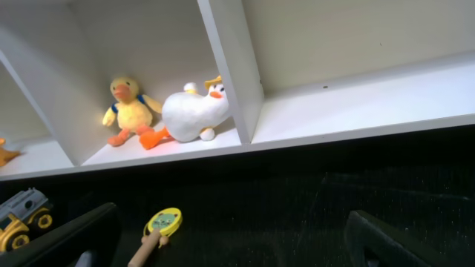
<question>The white plush duck at (194, 111): left or right of the hand?</question>
<answer>left</answer>
<question>Do you know how far the fingertips are from the yellow plush duck at (128, 100) (inches)?</question>
<answer>16.8</answer>
<question>How far does the hand need to go straight ahead to be even with the white plush duck at (194, 111) (inches)?</question>
<answer>9.9</answer>
